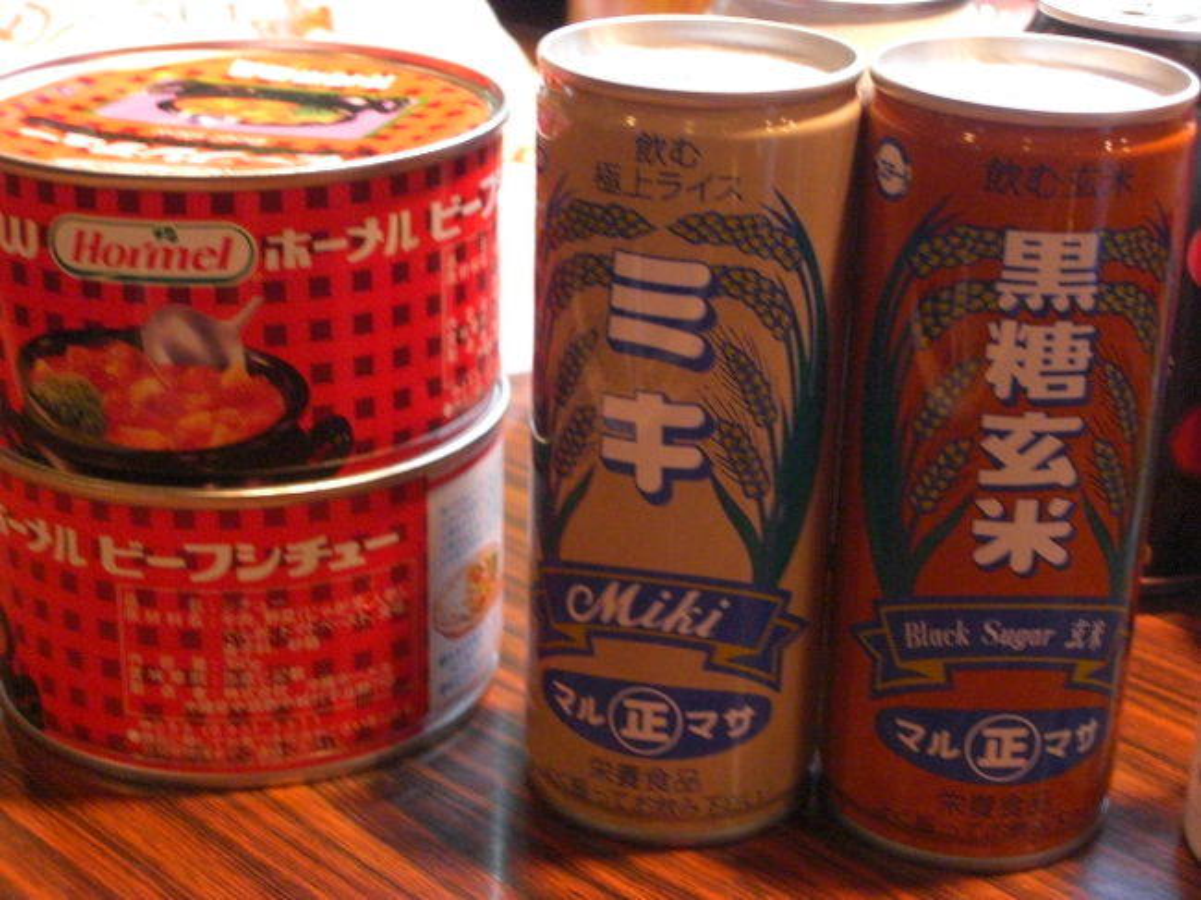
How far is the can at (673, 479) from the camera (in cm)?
40.6
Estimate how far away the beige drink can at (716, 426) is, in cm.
40.6
